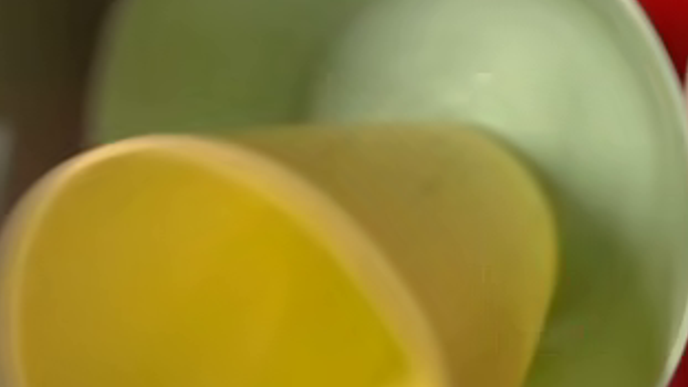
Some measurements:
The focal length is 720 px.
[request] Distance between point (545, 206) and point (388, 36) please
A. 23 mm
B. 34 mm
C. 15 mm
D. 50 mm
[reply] D
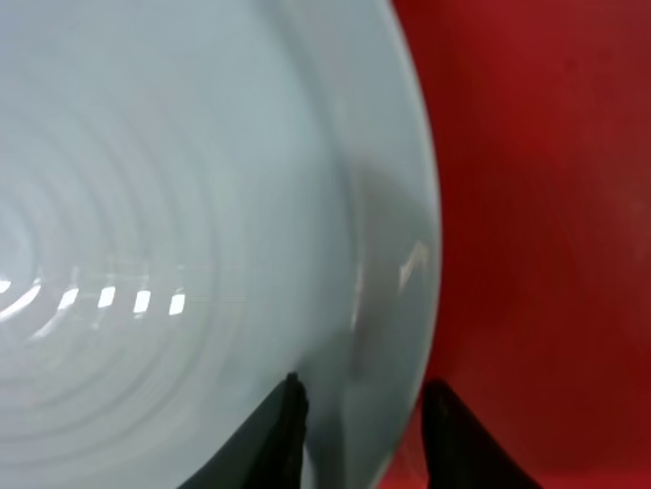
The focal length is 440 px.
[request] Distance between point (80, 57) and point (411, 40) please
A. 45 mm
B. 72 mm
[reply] B
